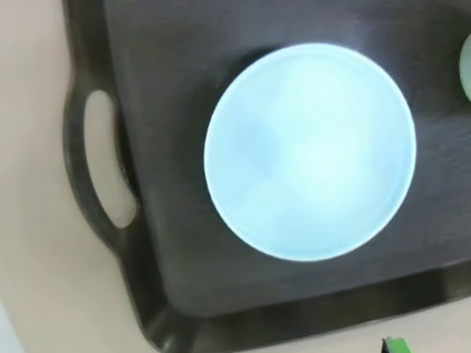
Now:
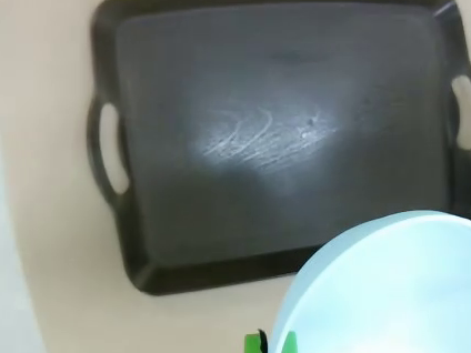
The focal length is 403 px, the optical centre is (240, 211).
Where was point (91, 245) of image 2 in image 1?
[91, 297]
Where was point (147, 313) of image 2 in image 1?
out of view
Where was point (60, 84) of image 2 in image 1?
[19, 68]
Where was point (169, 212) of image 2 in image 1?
[199, 247]
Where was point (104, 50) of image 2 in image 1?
[84, 7]
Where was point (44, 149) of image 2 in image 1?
[7, 168]
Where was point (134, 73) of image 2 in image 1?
[135, 41]
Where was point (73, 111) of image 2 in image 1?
[43, 108]
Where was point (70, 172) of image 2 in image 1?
[48, 200]
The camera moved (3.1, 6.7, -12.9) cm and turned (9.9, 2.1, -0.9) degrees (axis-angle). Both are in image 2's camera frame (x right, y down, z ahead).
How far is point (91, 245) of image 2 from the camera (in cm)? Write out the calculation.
Match in image 1: (91, 297)
Lens distortion: too large to triangulate
Estimated depth ≈ 37.1 cm
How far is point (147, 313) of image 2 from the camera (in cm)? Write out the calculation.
Match in image 1: out of view, so can't triangulate
Estimated depth ≈ 40.2 cm
